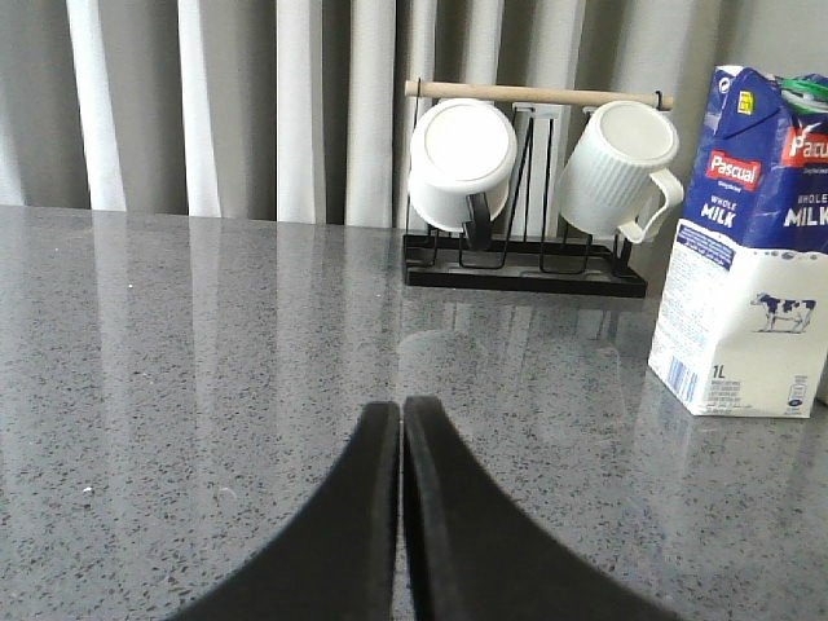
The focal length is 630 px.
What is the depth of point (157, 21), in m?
0.723
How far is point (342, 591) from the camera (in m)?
0.062
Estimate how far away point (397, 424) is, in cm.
10.3
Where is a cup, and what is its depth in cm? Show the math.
Position in the image: (625, 149)
Opposite edges: (596, 235), (659, 114)
Apparent span = √((659 - 596)² + (235 - 114)²) = 136 px
Physical span ≈ 11.5 cm
Distance = focal length · physical span / apparent span = 630 · 11.5 / 136 = 53.3 cm
